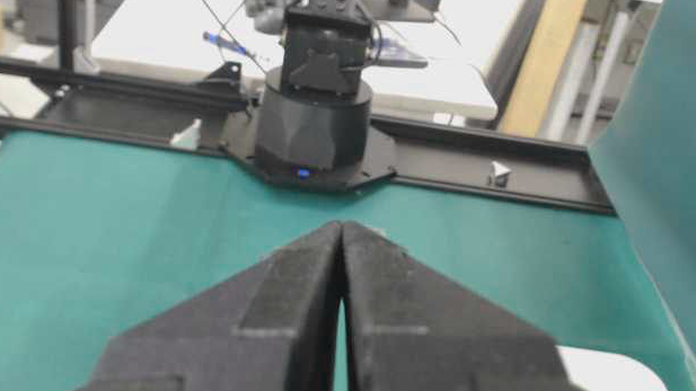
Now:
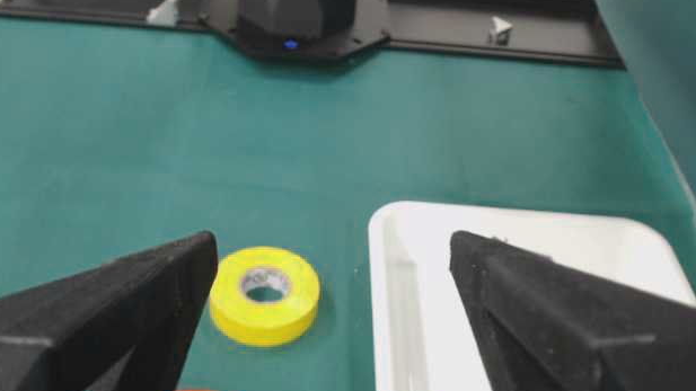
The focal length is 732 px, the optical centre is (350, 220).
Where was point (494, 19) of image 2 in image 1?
[494, 164]
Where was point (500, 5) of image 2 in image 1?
[499, 151]
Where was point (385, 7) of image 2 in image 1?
[392, 146]
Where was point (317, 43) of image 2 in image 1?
[328, 173]
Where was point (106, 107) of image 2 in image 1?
[126, 219]
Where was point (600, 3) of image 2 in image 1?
[592, 157]
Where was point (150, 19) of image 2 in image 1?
[174, 143]
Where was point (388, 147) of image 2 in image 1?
hidden
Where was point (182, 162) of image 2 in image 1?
[194, 275]
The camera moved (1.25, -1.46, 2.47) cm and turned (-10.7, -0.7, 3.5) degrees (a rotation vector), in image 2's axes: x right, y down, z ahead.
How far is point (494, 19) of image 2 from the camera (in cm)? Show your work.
Match in image 1: (494, 164)
Lens distortion: small
Without the rotation = (494, 164) rotated by (10.7, 0.7, -3.5) degrees = (500, 13)
Disparity in x = 500 - 494 = 6 px, too small to triangulate
Depth ≈ 83.7 cm
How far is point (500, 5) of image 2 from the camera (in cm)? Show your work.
Match in image 1: (499, 151)
Lens distortion: small
Without the rotation = (499, 151) rotated by (10.7, 0.7, -3.5) degrees = (505, -1)
Disparity in y = -1 - 5 = -6 px, too small to triangulate
Depth ≈ 90.0 cm
